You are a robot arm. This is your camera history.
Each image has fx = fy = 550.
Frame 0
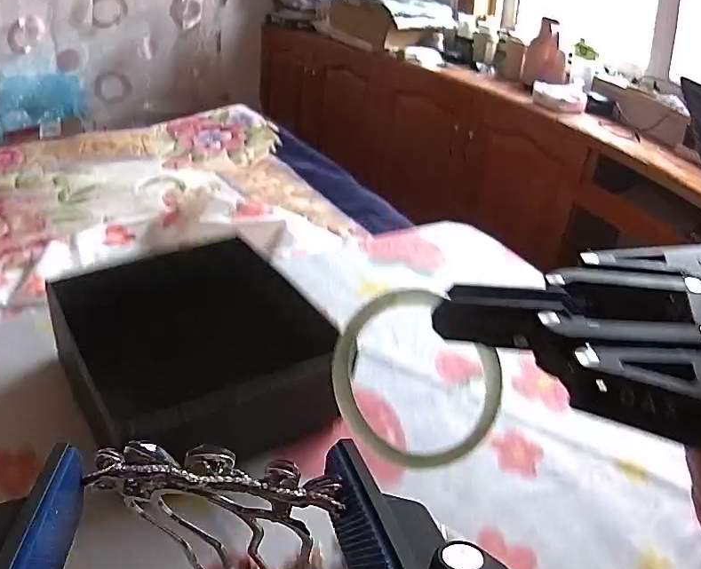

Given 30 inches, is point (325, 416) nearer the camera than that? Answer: Yes.
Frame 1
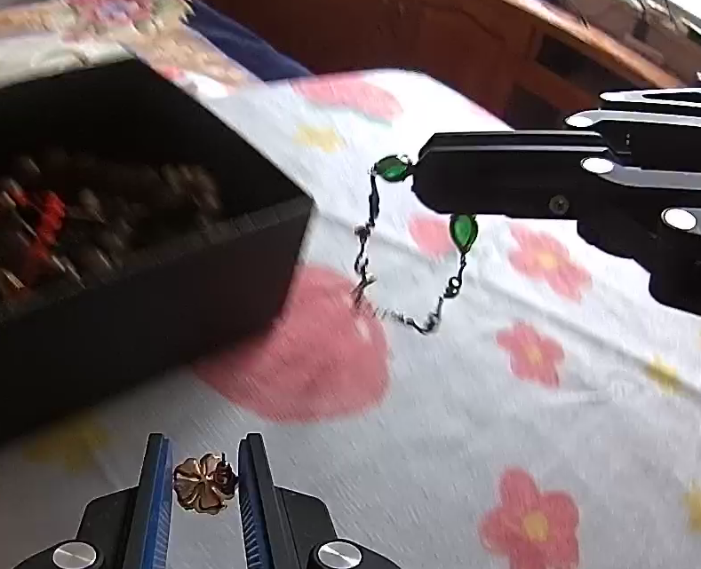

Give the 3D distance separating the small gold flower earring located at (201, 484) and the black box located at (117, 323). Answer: About 2.0 inches.
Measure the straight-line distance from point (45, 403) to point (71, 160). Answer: About 4.3 inches.
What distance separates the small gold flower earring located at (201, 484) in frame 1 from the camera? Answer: About 4.5 inches.
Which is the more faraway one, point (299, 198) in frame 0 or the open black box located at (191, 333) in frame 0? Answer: Point (299, 198) in frame 0.
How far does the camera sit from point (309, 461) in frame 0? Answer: About 10.8 inches.
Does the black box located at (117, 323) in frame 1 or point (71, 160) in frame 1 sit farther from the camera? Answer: Point (71, 160) in frame 1.
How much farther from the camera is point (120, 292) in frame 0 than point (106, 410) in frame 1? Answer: 5.8 inches.
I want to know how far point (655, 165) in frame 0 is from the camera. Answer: About 44.4 inches.
